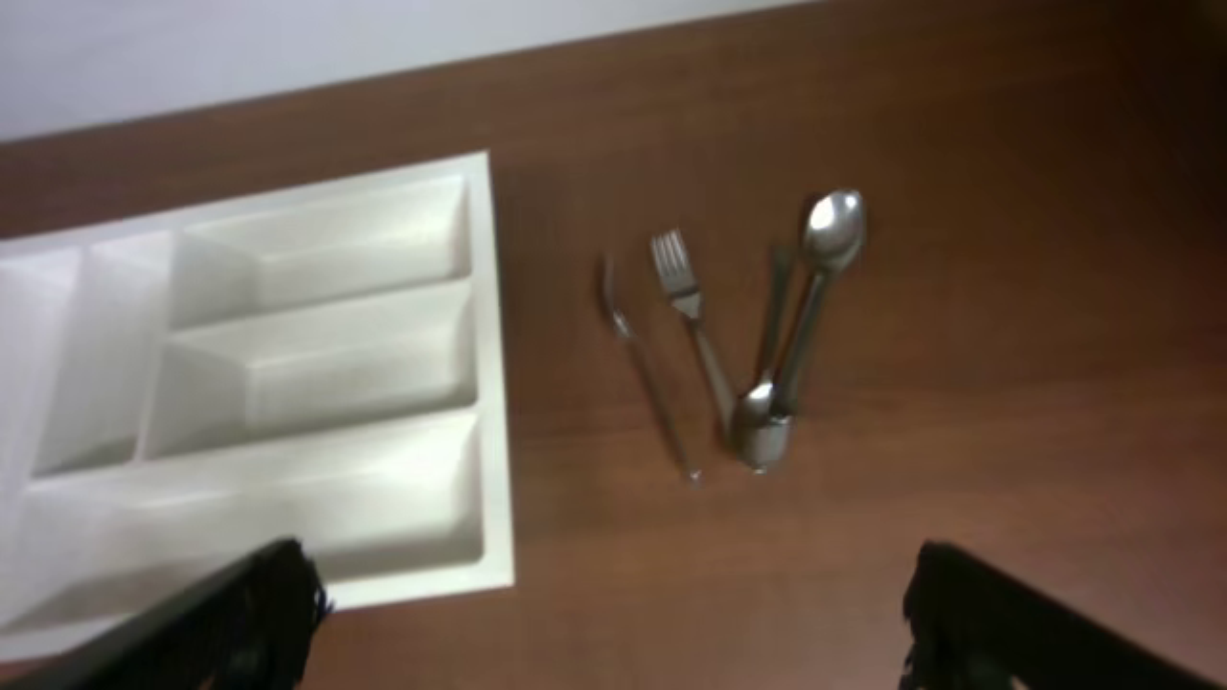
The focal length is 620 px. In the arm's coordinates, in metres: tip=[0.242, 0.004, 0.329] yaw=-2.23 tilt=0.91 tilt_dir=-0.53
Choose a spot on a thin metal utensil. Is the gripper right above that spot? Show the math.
Thin metal utensil: pixel (679, 284)
Going straight down, the gripper lands at: (697, 640)
Error right in the picture ≈ 0.001 m
Error up in the picture ≈ 0.259 m
Picture right, in the arm's axes = (cos(yaw), sin(yaw)) = (cos(-2.23), sin(-2.23)) = (-0.612, -0.790)
Picture up, in the arm's axes = (-sin(yaw), cos(yaw)) = (0.790, -0.612)
Move = error right · picture right + error up · picture up = 0.001 · (-0.612, -0.790) + 0.259 · (0.790, -0.612) = (0.204, -0.159) m
Goal = tip + move = (0.242, 0.004) + (0.204, -0.159) = (0.446, -0.155) m
Length of the move = √(0.204² + (-0.159)²) = 0.259 m
Lined up (within 0.02 m)? 0.259 ≥ 0.02, so no
